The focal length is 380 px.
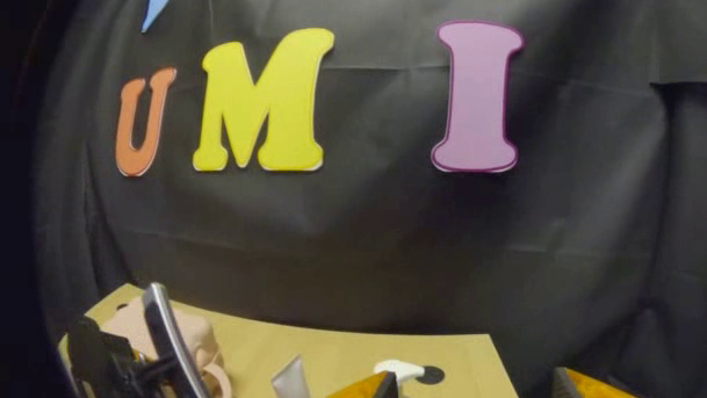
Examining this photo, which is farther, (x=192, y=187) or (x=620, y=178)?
(x=192, y=187)

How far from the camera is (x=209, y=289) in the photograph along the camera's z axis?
0.828 metres

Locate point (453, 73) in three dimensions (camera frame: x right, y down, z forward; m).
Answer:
(0.176, -0.275, 0.645)

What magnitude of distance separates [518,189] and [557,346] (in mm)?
469

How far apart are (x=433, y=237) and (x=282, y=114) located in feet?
1.396

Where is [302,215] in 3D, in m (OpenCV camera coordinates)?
(-0.108, 0.037, 0.758)

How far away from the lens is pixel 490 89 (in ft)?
2.091

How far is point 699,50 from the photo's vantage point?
0.468 m

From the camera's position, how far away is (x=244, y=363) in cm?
64.4

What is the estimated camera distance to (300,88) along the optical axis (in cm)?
72.7

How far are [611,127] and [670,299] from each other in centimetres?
50.6

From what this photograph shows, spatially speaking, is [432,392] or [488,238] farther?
[488,238]

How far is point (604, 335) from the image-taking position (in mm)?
706

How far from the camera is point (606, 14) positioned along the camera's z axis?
59.4 centimetres

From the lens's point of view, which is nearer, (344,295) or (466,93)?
(466,93)

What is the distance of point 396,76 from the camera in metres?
0.678

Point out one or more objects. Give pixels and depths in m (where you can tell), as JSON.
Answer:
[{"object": "suitcase", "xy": [196, 341]}, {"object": "tube", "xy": [293, 384], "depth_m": 0.359}]

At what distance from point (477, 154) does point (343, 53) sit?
1.188ft
